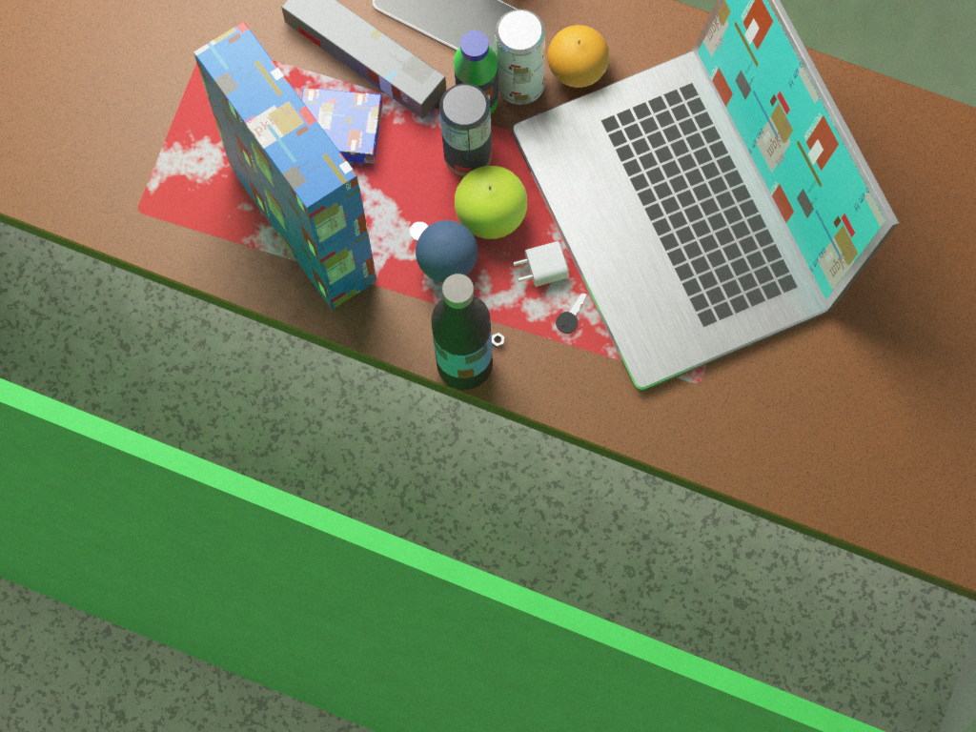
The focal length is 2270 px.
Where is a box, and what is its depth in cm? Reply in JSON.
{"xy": [288, 164], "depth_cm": 218.4}
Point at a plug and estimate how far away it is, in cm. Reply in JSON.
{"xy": [544, 264], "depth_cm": 243.2}
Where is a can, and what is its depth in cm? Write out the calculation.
Location: (465, 128)
Edge pixels: (441, 131), (490, 127)
Size in the image = sqrt((490 - 441)^2 + (131 - 127)^2) = 49 px
Actual size ≈ 5.2 cm
Depth = focal length * actual size / size in the image = 2270 * 5.2 / 49 = 240.9 cm
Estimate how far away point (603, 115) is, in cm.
249.6
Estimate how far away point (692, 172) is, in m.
2.472
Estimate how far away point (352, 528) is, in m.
2.015
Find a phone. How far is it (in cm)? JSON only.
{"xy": [446, 17], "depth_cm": 254.2}
